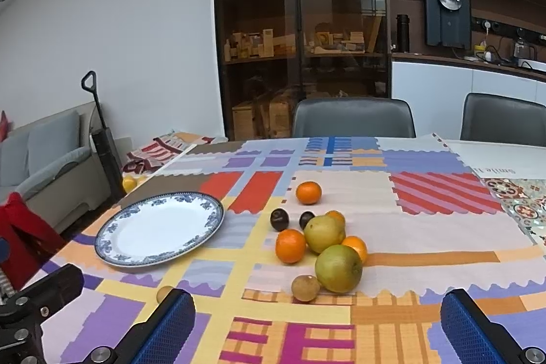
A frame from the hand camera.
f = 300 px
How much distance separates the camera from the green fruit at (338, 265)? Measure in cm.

28.4 centimetres

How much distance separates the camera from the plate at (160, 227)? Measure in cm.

42.0 centimetres

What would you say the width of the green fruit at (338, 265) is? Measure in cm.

4.6 centimetres

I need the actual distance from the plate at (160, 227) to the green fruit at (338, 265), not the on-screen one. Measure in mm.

298 millimetres

